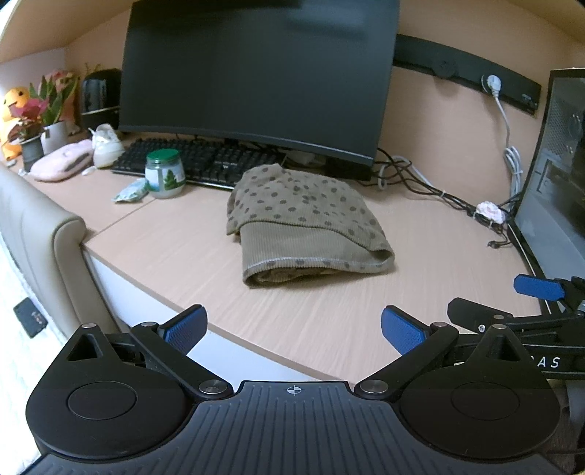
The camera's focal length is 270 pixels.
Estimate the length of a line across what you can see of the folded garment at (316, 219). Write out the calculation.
True size: about 21.4 cm
Edge pixels: (226, 229), (372, 213)
Apparent size = sqrt((372 - 226)^2 + (229 - 213)^2) = 147 px
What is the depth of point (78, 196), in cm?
45.2
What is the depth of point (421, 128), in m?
0.55
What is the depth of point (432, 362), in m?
0.07
